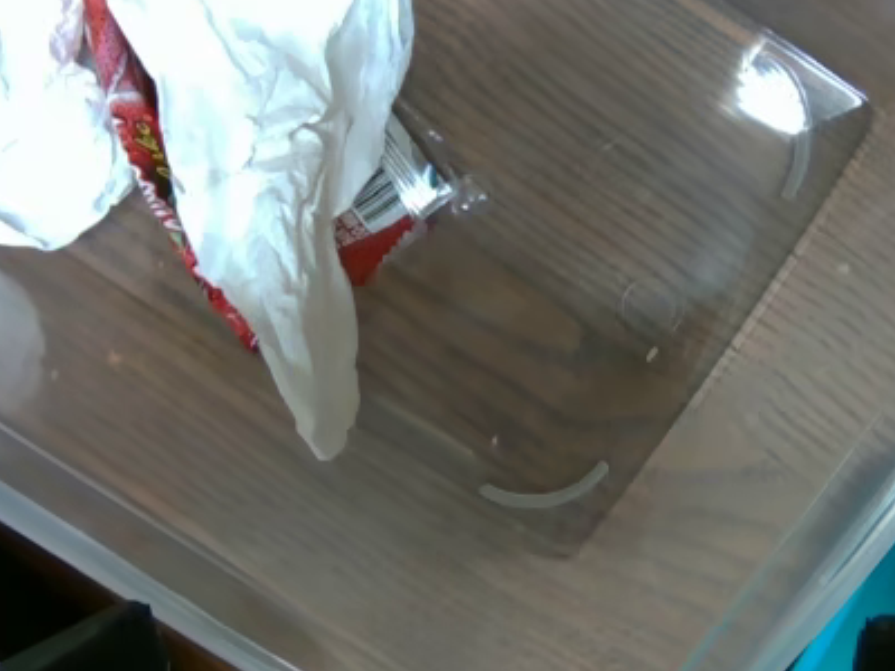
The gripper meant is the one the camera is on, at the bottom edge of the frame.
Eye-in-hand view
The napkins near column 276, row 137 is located 12.5 cm from the end effector's fingertips.
